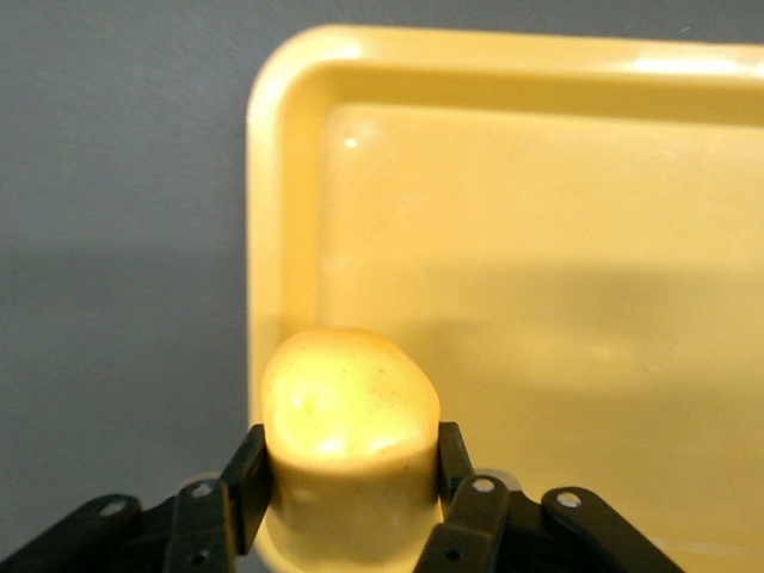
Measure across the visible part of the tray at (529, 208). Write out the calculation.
Actual size: about 20.5 cm
Opposite edges: (505, 35), (505, 469)
Size in the image = 469 - 35 = 434 px
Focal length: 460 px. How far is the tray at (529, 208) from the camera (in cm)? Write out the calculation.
Distance from the camera = focal length * actual size / size in the image = 460 * 20.5 / 434 = 21.7 cm
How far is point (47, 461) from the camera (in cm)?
26.7
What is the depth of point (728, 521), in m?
0.242
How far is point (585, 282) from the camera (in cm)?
21.9
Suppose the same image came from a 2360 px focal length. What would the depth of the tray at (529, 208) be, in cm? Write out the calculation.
Distance from the camera = focal length * actual size / size in the image = 2360 * 20.5 / 434 = 111.5 cm
